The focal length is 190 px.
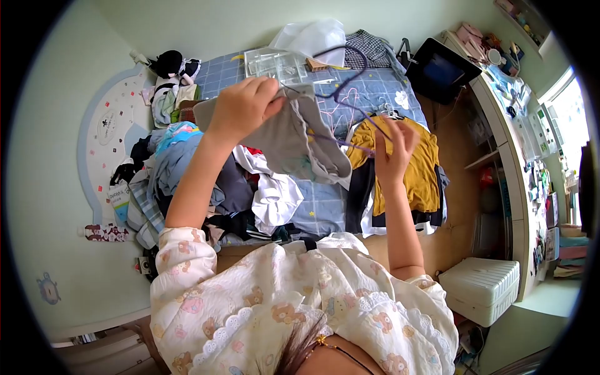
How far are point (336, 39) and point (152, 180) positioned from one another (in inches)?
56.10

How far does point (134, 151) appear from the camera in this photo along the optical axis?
1.055m

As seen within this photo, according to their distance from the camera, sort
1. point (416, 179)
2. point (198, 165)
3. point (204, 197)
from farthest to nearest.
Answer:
point (416, 179) → point (204, 197) → point (198, 165)

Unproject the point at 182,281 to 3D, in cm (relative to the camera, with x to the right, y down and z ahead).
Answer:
(-16.3, 12.8, 20.8)

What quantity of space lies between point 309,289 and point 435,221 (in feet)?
3.180

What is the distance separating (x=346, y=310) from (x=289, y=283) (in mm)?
108

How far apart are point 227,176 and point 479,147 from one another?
230.4cm

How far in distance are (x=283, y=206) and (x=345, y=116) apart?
62.0 cm

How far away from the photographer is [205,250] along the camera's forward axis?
28.2 centimetres

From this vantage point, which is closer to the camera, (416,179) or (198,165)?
(198,165)

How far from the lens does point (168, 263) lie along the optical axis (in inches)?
9.34

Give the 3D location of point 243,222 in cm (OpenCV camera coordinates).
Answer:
(-29.1, 17.4, 95.7)

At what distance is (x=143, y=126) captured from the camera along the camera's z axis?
112.8 centimetres

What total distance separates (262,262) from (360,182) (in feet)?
2.245

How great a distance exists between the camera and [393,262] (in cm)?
38.0

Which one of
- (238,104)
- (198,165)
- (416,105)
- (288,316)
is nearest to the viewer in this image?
(288,316)

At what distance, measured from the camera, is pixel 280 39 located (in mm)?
1074

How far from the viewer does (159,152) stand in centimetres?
80.7

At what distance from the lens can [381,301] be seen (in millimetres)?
188

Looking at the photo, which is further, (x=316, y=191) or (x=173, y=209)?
(x=316, y=191)

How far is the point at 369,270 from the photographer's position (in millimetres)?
330

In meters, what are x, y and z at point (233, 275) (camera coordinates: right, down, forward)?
(-0.104, 0.134, 0.266)

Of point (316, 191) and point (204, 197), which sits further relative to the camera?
point (316, 191)
